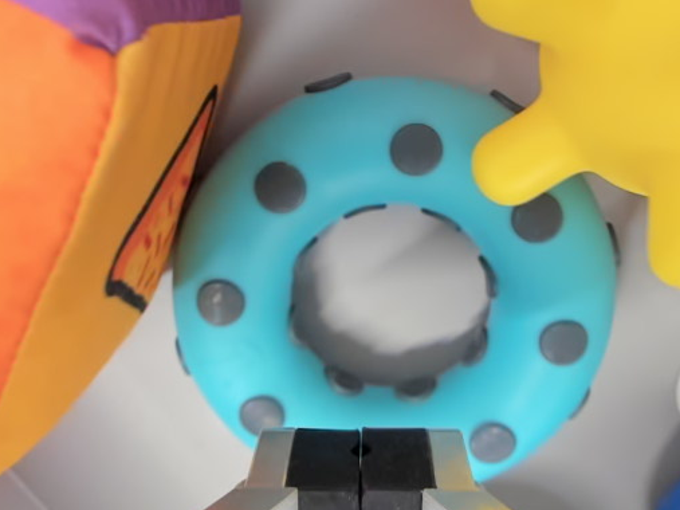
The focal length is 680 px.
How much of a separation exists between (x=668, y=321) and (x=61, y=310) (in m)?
0.128

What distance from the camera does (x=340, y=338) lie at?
171 millimetres

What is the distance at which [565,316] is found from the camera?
5.58 inches

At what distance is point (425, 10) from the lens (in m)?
0.147

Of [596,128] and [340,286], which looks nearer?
[596,128]

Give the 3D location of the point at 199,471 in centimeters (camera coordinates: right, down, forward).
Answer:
(-3.3, 5.1, 17.6)

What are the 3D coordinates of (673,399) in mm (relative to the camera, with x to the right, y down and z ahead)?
(77, 33, 169)

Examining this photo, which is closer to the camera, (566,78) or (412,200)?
(566,78)

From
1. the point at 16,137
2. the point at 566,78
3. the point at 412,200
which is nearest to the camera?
the point at 16,137

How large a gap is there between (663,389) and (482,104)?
8.2cm

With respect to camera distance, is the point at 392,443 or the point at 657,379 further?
the point at 657,379

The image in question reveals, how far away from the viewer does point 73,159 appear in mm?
84

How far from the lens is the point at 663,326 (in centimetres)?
16.5

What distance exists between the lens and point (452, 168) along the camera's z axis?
134mm

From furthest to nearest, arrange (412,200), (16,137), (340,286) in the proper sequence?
(340,286)
(412,200)
(16,137)

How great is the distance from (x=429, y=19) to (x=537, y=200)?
43 millimetres

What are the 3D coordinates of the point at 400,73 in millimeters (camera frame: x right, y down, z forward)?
(13, -37, 151)

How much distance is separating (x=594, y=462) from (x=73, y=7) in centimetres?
14.8

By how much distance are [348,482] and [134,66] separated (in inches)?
2.23

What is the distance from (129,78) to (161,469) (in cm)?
11.7

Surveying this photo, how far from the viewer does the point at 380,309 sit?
169 mm

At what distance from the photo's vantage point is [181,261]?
0.479 feet

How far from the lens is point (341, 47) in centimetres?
15.0
